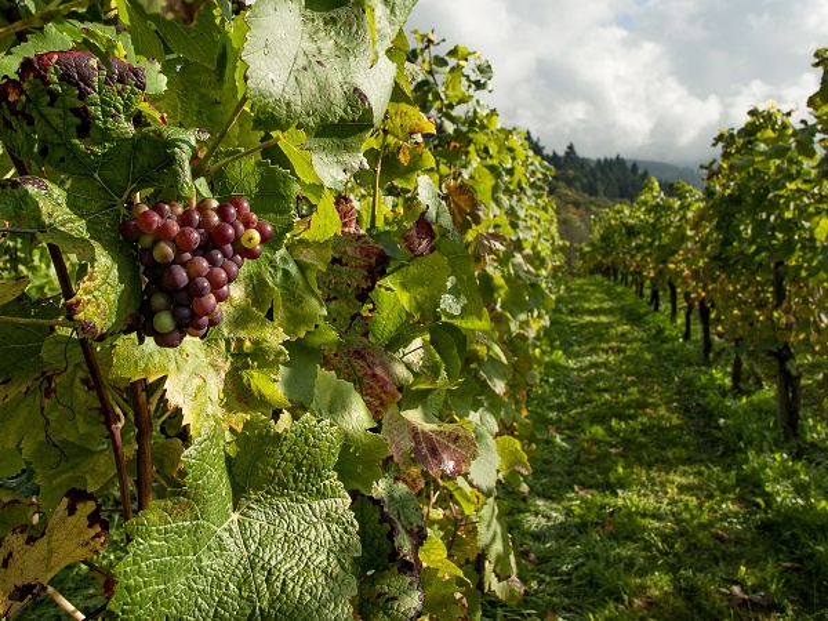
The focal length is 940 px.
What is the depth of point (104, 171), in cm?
58.8
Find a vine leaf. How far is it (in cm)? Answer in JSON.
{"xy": [214, 367], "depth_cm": 66.8}
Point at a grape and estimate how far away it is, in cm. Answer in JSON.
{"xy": [191, 261], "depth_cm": 56.2}
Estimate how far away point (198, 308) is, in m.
0.563
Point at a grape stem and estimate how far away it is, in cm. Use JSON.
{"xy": [100, 388], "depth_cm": 70.0}
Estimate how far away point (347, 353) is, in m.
0.952
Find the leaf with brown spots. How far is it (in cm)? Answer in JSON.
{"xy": [431, 443], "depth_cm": 101.4}
